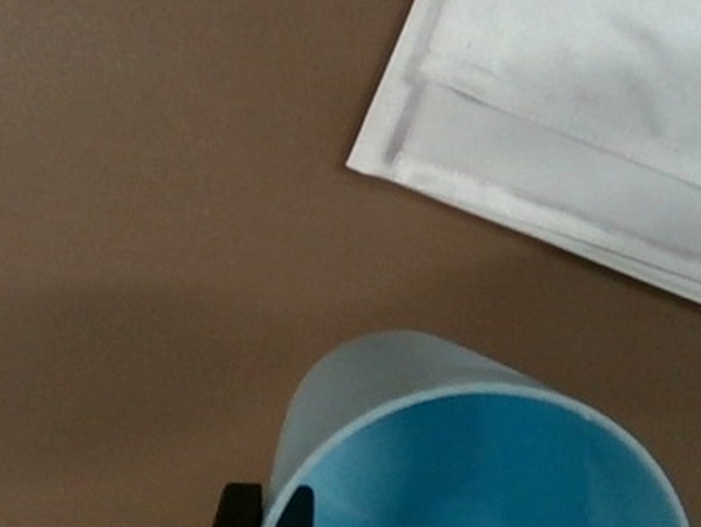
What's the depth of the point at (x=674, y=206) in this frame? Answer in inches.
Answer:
12 in
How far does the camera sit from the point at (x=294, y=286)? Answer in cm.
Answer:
32 cm
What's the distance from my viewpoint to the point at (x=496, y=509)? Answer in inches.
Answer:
8 in
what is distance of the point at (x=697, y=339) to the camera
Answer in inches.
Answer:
13 in
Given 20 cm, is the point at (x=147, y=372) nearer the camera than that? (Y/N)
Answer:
N
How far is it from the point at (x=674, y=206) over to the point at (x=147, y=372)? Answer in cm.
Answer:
21 cm
